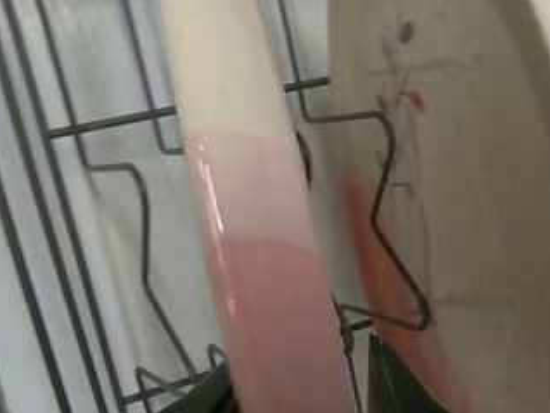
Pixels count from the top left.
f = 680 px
In this picture, how far from the camera is the spot at pixel [277, 30]? It's roughly 307mm from the lens.
Note to self: check how much farther the spot at pixel [120, 334] is from the camera than the spot at pixel [268, 227]. My estimate is 204mm.
Could you figure out which of the spot at pixel [348, 25] and the spot at pixel [450, 149] is farther away? Looks like the spot at pixel [348, 25].
What's the distance from my viewpoint to the spot at pixel [428, 146]? I'd say 209mm.
Find the distance between the spot at pixel [428, 146] and the spot at pixel [120, 334]. Around 163mm, point to point.
The spot at pixel [196, 94] — depth? It's about 97mm away.
